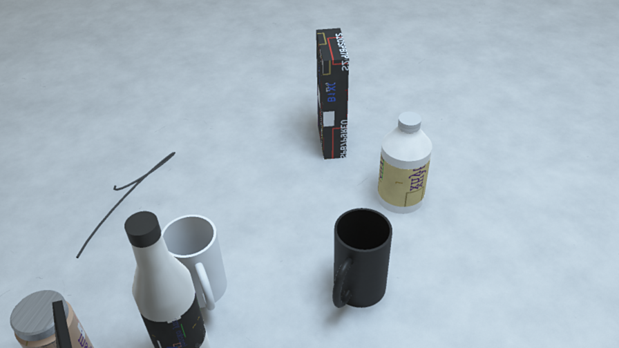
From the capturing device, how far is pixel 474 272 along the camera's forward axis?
29.38 inches

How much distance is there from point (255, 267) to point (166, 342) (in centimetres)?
19.0

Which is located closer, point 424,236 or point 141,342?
point 141,342

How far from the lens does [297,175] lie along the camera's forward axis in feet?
2.93

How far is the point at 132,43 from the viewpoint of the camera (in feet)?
3.96

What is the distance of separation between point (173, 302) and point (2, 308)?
312 millimetres

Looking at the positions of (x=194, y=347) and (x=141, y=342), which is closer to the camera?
(x=194, y=347)

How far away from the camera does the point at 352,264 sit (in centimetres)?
65.5

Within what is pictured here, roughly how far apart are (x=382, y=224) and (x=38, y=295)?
1.286 feet

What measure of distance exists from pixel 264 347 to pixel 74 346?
21.2 cm

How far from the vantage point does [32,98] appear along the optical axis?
1066mm

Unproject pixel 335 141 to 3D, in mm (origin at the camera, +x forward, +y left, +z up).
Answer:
(894, -41, 51)

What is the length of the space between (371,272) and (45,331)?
1.167 ft

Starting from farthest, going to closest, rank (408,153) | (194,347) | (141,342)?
(408,153)
(141,342)
(194,347)

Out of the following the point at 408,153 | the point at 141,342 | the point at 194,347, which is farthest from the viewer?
the point at 408,153

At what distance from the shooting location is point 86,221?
83.1 centimetres

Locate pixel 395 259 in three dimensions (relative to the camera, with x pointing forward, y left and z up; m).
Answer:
(0.765, -0.117, -0.116)

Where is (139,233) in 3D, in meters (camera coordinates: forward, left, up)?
(0.504, 0.152, -0.053)

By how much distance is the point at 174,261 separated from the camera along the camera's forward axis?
558mm

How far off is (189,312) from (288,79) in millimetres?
607

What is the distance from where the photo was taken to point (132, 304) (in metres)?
0.72

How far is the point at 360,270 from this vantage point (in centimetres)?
65.8

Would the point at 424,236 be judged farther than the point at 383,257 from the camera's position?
Yes
